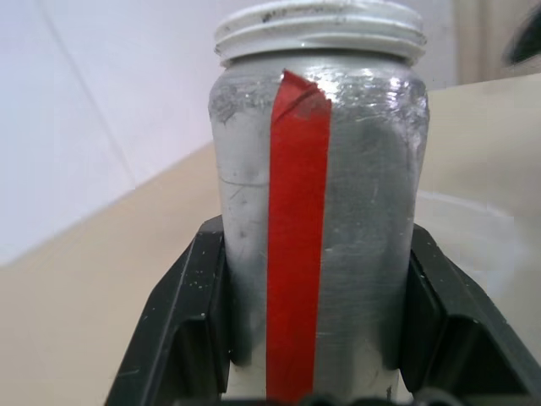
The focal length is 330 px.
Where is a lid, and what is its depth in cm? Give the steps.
Position in the image: (380, 25)
Edges: (216, 30), (421, 31)
Span in the image = √((421 − 216)² + (31 − 30)²) = 205 px
Physical span ≈ 3.8 cm
Distance from the camera = focal length × physical span / span in the image = 330 × 3.8 / 205 = 6.1 cm
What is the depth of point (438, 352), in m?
0.060
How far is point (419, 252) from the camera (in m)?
0.070
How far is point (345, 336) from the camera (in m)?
0.063
